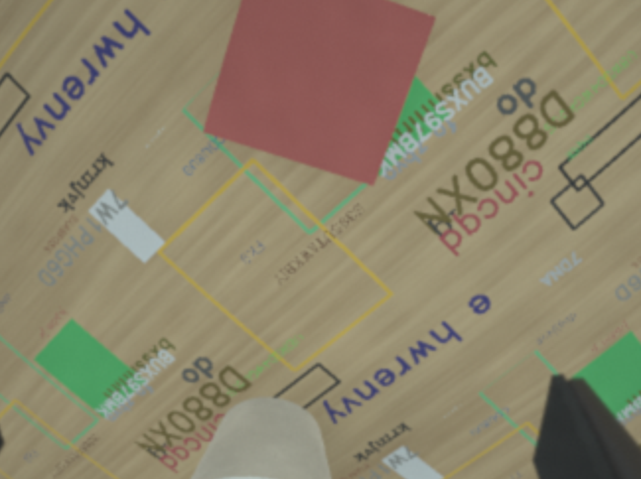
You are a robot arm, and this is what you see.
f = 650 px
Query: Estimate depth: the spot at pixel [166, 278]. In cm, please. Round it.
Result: It's about 35 cm away.
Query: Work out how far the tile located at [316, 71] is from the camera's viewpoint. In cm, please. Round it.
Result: Depth: 30 cm.
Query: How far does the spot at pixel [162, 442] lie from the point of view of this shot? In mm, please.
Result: It's 400 mm away.
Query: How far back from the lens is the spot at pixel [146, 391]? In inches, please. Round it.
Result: 15 in or so.
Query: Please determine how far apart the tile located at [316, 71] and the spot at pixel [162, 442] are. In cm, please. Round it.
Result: Roughly 25 cm in a straight line.
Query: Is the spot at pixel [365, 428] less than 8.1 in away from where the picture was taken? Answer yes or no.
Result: no
